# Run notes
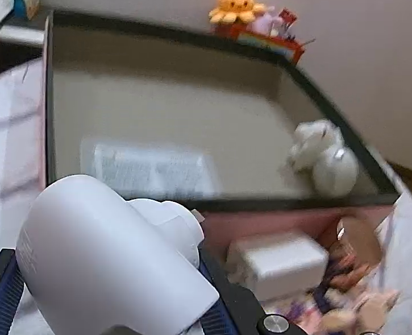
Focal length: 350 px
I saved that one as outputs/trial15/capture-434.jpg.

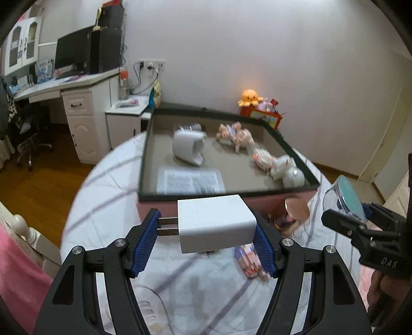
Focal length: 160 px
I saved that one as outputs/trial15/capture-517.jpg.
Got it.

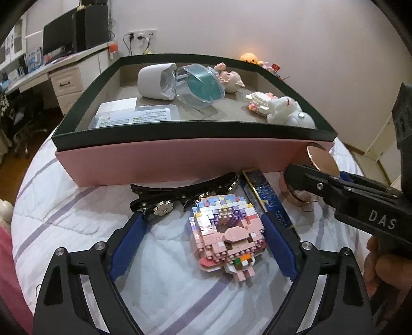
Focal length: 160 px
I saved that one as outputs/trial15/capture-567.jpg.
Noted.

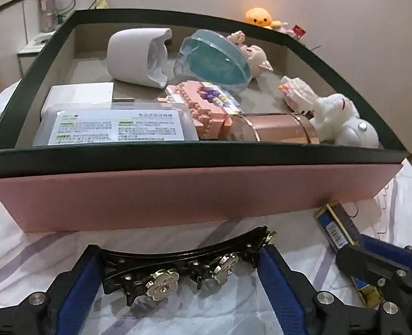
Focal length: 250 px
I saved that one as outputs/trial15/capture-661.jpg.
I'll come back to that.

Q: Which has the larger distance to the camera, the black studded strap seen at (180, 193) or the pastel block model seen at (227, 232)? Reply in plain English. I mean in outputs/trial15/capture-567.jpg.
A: The black studded strap is further away.
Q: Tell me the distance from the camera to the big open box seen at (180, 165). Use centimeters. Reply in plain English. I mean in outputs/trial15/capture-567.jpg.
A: Approximately 11.8 centimeters.
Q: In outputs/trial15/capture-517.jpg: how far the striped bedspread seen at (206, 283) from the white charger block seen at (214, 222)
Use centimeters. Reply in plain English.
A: approx 10.1 centimeters
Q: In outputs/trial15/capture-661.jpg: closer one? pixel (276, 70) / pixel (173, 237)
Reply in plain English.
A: Closer: pixel (173, 237)
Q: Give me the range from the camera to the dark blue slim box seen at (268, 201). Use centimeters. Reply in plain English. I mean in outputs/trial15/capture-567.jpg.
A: I'd estimate 11.9 centimeters.
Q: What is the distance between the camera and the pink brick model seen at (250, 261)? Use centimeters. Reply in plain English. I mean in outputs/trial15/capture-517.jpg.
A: Roughly 14.8 centimeters from the viewpoint.
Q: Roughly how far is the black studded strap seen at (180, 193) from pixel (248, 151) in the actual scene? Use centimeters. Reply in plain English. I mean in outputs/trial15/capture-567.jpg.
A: Roughly 6.2 centimeters.
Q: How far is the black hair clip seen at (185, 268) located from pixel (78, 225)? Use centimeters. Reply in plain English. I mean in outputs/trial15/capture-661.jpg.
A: They're about 5.6 centimeters apart.
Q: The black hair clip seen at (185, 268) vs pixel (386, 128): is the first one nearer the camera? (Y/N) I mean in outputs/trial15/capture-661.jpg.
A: Y
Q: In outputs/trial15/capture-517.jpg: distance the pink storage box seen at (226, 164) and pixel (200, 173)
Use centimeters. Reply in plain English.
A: It comes to 9.1 centimeters.
